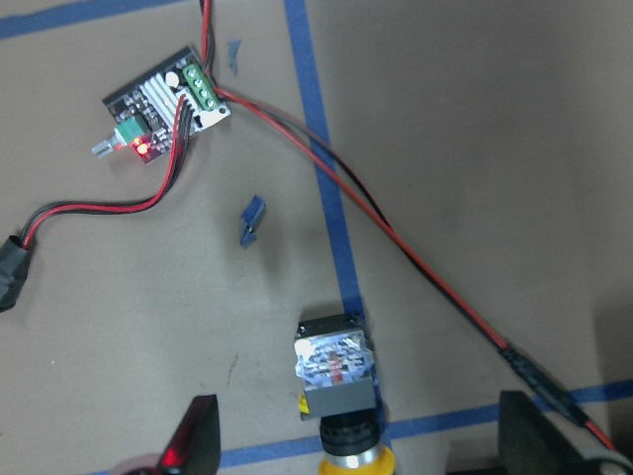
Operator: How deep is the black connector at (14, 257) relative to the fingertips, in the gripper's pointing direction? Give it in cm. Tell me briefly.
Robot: Approx. 6.7cm.
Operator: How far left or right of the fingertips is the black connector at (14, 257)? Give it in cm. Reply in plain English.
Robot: 16.2cm to the left to line up with the black connector at (14, 257).
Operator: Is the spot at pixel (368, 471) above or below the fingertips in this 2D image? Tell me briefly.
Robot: In the 2D image, the spot at pixel (368, 471) is below the fingertips.
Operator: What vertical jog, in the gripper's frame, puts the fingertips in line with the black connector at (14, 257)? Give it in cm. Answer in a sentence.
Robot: The up/down offset of the black connector at (14, 257) from the tool axis, in the gripper frame, is 4.1cm up.
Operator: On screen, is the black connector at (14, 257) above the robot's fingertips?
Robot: Yes.
